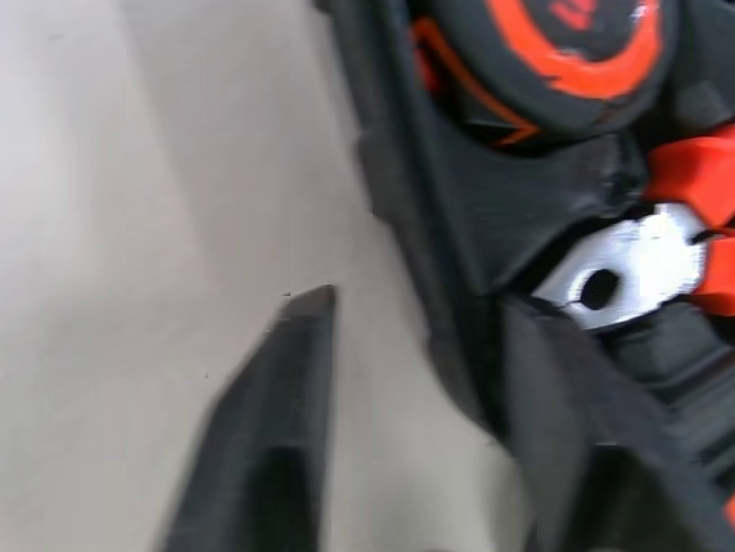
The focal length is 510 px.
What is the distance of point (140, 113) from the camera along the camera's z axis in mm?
104

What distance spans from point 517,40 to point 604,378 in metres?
0.05

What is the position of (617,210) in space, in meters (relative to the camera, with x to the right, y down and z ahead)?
(0.052, -0.014, 0.107)

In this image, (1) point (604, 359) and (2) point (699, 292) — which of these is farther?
(2) point (699, 292)

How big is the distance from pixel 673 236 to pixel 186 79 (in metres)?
0.11

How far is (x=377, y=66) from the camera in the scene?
0.08 m

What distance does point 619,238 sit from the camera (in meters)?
0.10

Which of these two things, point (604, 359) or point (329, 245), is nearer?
point (604, 359)

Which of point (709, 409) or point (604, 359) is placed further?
point (709, 409)

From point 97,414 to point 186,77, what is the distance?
71 millimetres

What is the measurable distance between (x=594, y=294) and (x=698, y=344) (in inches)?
1.17

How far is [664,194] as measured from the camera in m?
0.11

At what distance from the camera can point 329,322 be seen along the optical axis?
9.6 cm

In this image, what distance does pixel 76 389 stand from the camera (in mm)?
100

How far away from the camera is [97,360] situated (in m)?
0.10

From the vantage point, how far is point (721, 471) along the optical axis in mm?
110

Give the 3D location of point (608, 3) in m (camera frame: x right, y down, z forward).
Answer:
(0.040, -0.046, 0.084)

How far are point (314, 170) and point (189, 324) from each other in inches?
1.66

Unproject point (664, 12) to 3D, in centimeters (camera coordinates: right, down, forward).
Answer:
(5.4, -4.8, 9.1)

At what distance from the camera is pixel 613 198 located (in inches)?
4.19

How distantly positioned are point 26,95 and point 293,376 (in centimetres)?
7.8
